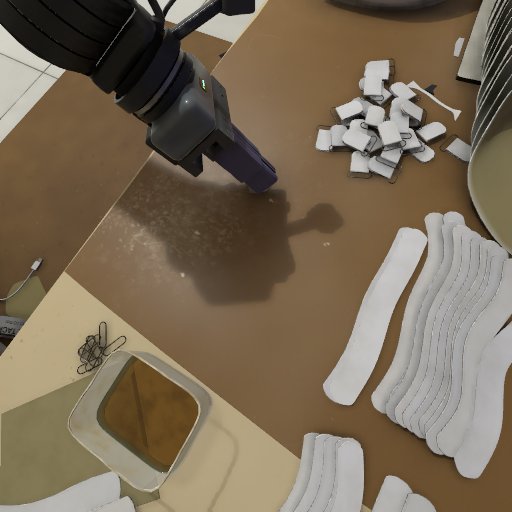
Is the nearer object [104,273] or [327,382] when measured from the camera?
[327,382]

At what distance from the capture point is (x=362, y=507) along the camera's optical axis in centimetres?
26.4

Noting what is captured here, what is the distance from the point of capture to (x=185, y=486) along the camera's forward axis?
0.930ft

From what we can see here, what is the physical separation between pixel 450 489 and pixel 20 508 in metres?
0.387

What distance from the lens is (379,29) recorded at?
16.87 inches

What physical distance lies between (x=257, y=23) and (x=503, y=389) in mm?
544

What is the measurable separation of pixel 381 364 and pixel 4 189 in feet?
3.124

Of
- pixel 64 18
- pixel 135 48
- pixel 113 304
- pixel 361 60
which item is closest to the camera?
pixel 64 18

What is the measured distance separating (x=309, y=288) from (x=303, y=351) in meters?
0.064

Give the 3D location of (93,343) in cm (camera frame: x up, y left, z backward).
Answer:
(-9.4, 17.5, -33.3)

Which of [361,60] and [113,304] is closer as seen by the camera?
[113,304]

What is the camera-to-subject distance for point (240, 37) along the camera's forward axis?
0.454 metres

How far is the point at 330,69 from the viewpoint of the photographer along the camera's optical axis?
41.6 cm

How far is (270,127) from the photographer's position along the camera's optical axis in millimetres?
398

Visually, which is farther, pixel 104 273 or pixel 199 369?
pixel 104 273

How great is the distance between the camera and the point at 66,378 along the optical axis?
327 millimetres

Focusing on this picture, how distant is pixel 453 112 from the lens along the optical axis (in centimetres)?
37.3

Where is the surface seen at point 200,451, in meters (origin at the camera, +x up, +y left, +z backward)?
(-0.183, 0.052, -0.291)

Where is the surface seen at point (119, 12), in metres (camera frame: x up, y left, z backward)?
(0.156, 0.087, -0.199)

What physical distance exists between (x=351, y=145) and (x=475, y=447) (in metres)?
0.320

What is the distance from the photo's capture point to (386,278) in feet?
1.046

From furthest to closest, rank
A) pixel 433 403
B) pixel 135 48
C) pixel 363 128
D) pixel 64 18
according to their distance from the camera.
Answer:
pixel 363 128 → pixel 433 403 → pixel 135 48 → pixel 64 18

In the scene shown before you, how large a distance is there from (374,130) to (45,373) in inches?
18.29
